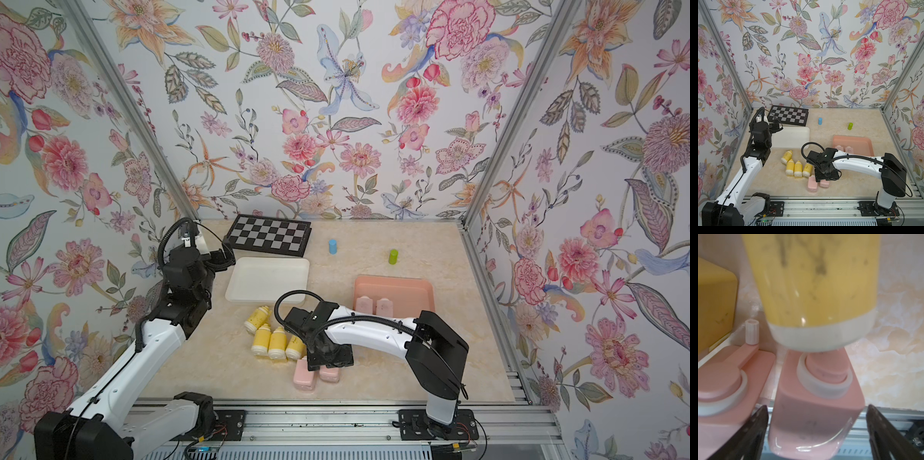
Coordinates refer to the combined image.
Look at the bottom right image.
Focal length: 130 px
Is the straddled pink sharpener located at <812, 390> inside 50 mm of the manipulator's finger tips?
yep
